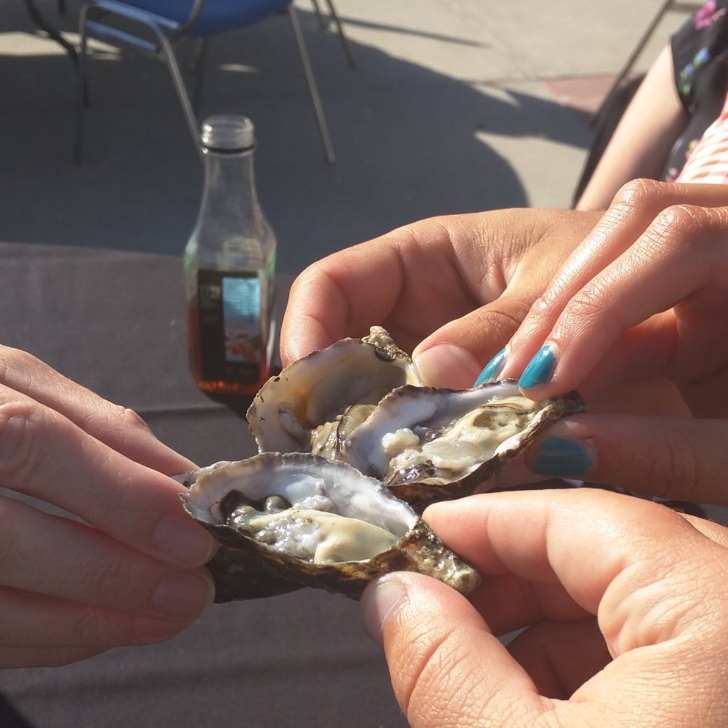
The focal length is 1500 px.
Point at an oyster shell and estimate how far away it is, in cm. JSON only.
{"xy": [310, 529], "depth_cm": 41.1}
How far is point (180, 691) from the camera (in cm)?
40.5
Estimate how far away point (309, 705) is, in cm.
40.3
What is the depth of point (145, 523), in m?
0.372
